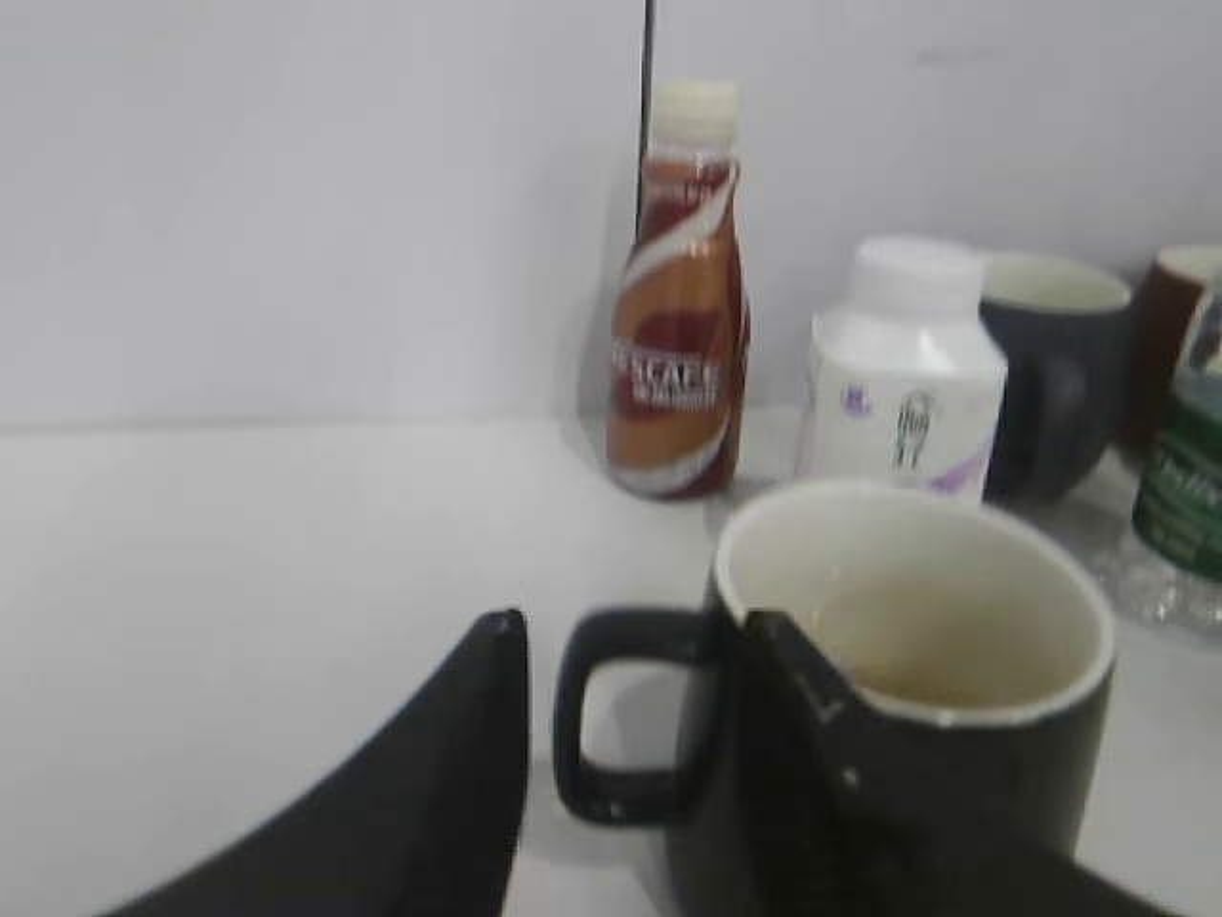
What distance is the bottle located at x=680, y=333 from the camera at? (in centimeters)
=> 35.5 cm
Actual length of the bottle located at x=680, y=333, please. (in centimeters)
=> 15.9 cm
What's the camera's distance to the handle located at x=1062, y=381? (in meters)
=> 0.352 m
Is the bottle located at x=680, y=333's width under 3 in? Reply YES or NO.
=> YES
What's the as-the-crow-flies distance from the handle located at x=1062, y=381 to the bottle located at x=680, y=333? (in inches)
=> 5.6 in
